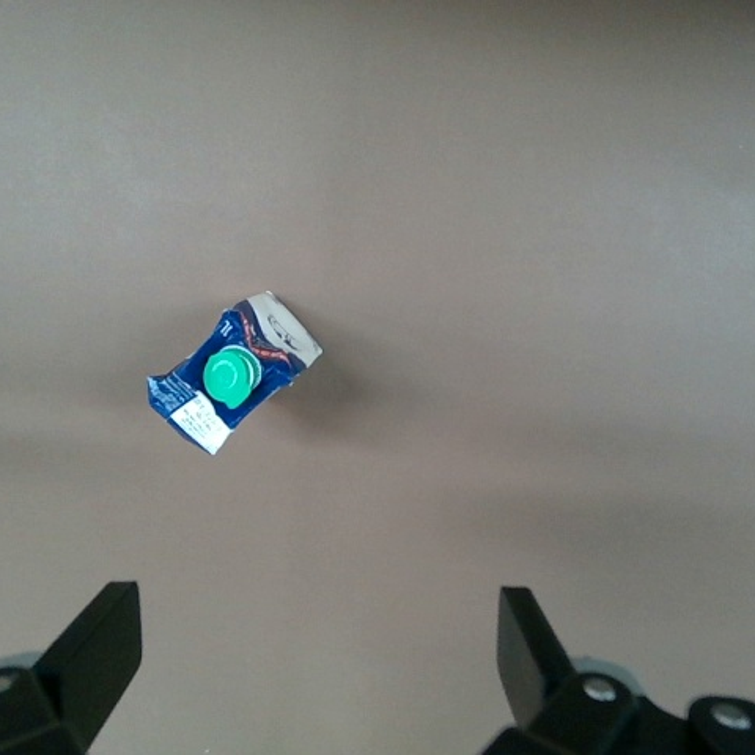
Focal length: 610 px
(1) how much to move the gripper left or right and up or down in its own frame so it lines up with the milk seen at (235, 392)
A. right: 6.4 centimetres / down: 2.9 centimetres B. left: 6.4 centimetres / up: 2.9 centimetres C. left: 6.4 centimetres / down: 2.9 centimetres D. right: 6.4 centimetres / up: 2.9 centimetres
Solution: B
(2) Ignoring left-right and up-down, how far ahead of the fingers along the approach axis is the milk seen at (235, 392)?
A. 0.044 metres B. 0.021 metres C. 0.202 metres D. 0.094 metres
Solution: C
